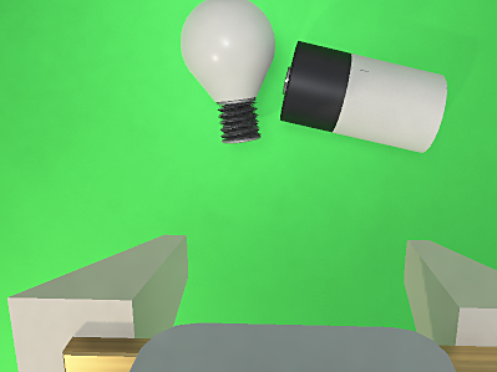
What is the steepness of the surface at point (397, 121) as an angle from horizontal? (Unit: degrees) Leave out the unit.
19

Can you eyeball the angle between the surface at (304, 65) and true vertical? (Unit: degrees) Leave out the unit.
63

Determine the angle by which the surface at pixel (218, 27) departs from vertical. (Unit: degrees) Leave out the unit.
73

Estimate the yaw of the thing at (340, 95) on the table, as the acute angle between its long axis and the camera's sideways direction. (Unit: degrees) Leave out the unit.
12

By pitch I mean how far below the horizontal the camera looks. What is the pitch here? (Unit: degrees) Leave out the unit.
78

